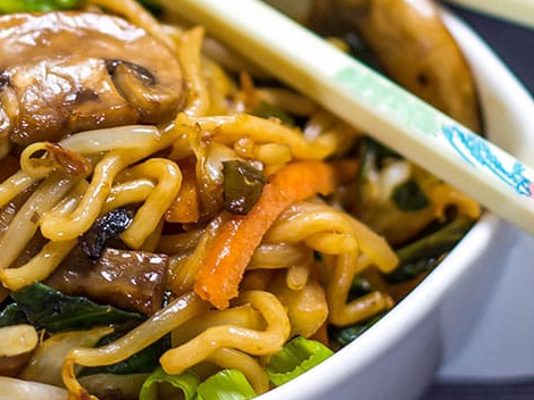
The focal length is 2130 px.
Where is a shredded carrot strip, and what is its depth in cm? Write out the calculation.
Location: (255, 227)
Edges: (198, 294), (316, 161)
Apparent span = √((316 - 198)² + (294 - 161)²) = 178 px
Actual span ≈ 2.8 cm
Depth = focal length × actual span / apparent span = 2130 × 2.8 / 178 = 33.5 cm
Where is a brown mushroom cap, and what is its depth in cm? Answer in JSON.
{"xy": [50, 81], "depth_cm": 34.1}
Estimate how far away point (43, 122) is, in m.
0.337
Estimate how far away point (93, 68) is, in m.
0.344
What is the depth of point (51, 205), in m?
0.336
